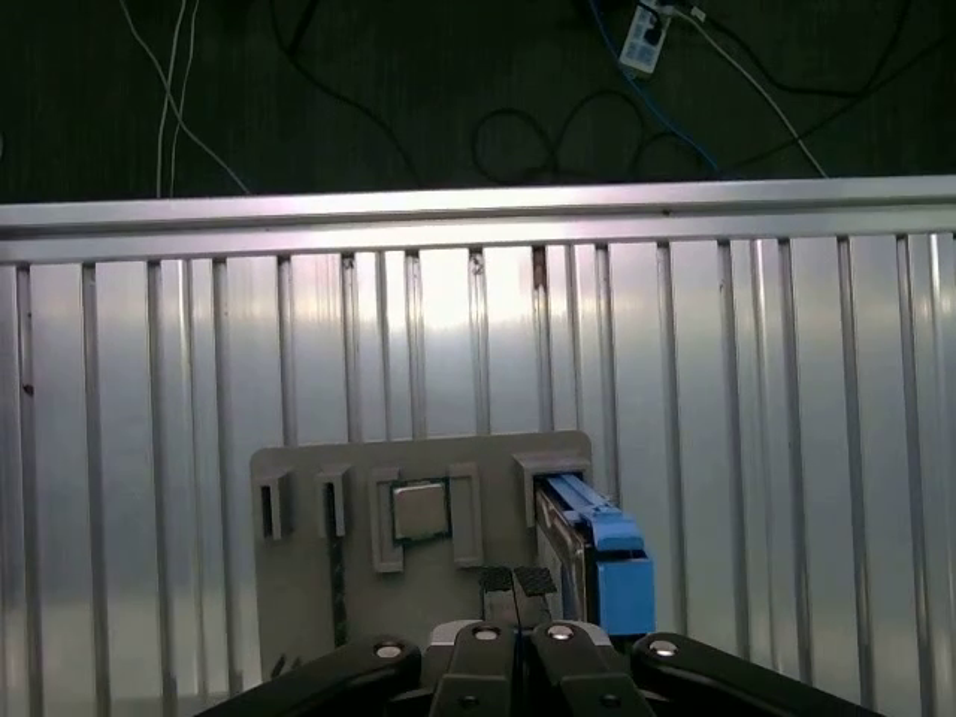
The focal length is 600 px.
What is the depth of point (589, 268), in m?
0.375
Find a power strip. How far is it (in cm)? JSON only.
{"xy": [643, 48], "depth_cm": 122.1}
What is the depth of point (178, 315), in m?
0.365
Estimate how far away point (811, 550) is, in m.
0.376
